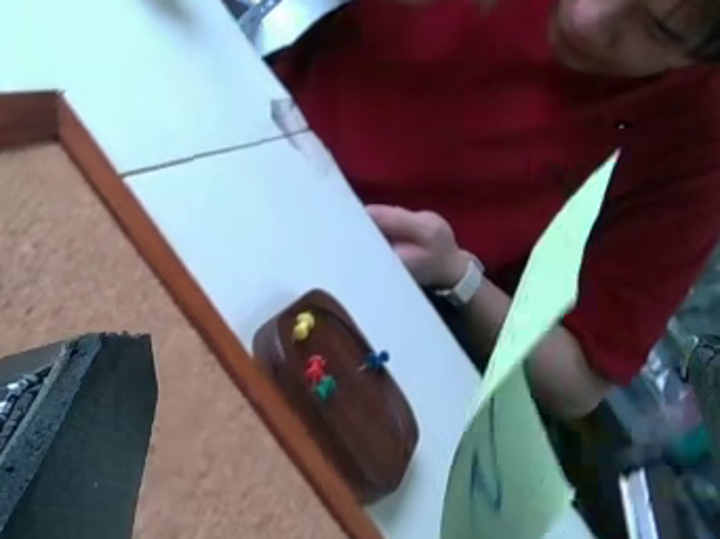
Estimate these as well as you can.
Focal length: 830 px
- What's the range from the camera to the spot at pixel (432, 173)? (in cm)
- ~84.6 centimetres.
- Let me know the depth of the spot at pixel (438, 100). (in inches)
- ~32.9 inches.
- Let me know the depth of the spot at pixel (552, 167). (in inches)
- ~32.6 inches.
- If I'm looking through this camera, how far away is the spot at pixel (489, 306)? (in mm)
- ~783 millimetres.
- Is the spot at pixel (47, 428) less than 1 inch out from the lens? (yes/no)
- No.
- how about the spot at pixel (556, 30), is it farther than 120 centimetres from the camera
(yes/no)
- No.
